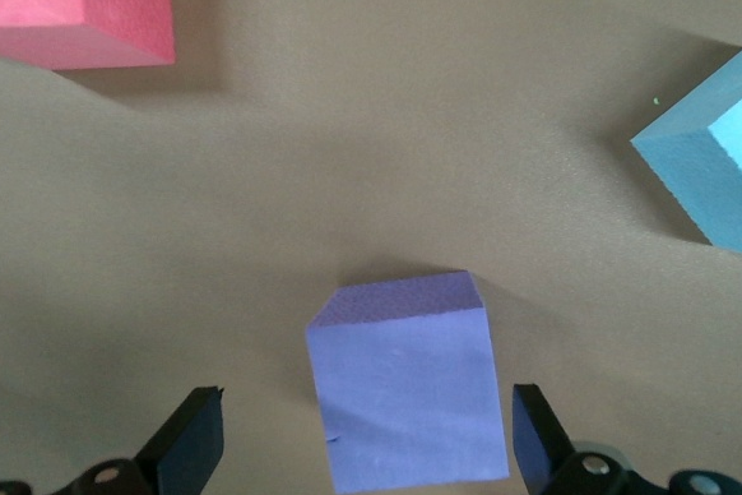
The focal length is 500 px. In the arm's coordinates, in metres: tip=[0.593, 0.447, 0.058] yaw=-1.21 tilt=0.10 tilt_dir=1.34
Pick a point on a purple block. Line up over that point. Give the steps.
Purple block: at (404, 398)
Going straight down, the gripper lands at: (367, 393)
Offset right in the image ≈ 0.013 m
Offset up in the image ≈ 0.000 m
Image right, in the arm's axes = (cos(yaw), sin(yaw)) = (cos(-1.21), sin(-1.21)) = (0.353, -0.936)
Image up, in the arm's axes = (-sin(yaw), cos(yaw)) = (0.936, 0.353)
Move = offset right × image right + offset up × image up = 0.013 × (0.353, -0.936) + 0.000 × (0.936, 0.353) = (0.005, -0.012) m
Goal = tip + move = (0.593, 0.447) + (0.005, -0.012) = (0.598, 0.435) m
Length of the move = √(0.005² + (-0.012)²) = 0.013 m
Lined up to begin with (within 0.02 m)? 0.013 < 0.02, so yes
